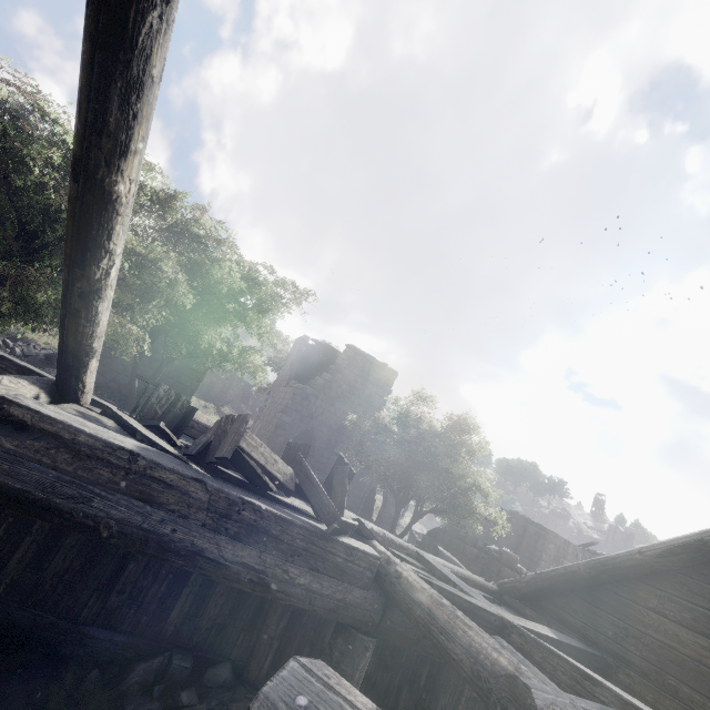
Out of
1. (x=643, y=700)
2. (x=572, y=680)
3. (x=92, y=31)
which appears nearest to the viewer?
(x=92, y=31)

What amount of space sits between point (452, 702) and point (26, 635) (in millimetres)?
5995

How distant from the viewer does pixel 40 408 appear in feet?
10.9

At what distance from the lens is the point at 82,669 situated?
16.5ft

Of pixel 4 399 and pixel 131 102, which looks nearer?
pixel 131 102

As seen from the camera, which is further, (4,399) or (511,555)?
(511,555)

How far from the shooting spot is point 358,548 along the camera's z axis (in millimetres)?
4332

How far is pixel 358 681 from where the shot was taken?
4.18 meters

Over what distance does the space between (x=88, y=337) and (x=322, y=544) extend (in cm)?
360

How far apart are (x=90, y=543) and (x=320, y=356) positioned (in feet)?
65.8

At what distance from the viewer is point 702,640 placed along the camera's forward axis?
514 centimetres

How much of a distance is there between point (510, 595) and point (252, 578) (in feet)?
21.1

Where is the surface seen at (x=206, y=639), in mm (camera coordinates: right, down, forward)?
(-2466, 4737, 5910)

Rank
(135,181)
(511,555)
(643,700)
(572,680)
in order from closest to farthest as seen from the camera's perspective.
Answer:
(135,181) < (572,680) < (643,700) < (511,555)

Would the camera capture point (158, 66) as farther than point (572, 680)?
No

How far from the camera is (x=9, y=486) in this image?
305 cm

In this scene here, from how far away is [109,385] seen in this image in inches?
665

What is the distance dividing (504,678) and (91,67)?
512 cm

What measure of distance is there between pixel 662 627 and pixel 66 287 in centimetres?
939

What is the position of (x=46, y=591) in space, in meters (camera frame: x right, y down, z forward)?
(-4.50, 3.45, 5.17)

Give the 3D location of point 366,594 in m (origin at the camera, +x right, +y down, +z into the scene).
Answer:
(0.14, 2.92, 4.33)

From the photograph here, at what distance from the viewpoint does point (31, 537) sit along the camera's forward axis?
16.9ft

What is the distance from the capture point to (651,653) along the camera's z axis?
18.1 ft
